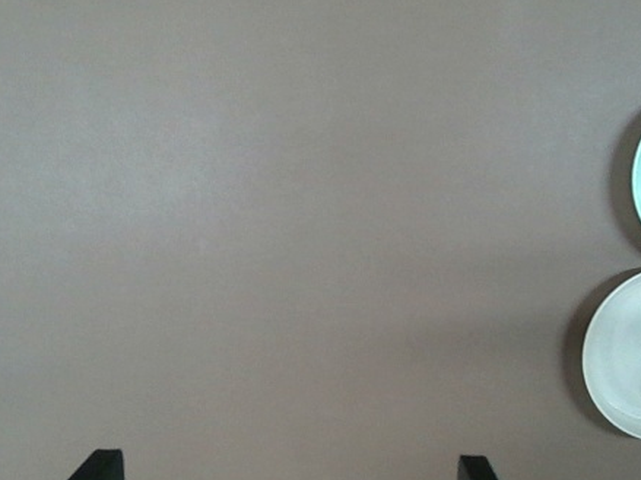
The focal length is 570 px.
Depth estimate for the surface at 386,115, please. (in inches) -> Looks like 24.0 inches.
Depth estimate for the surface at 595,204, please. (in inches) -> Looks like 24.2 inches.
Depth estimate for the surface at 596,184, please. (in inches) -> Looks like 24.1 inches.
Depth estimate for the surface at 228,256, please. (in inches) -> Looks like 24.4 inches.
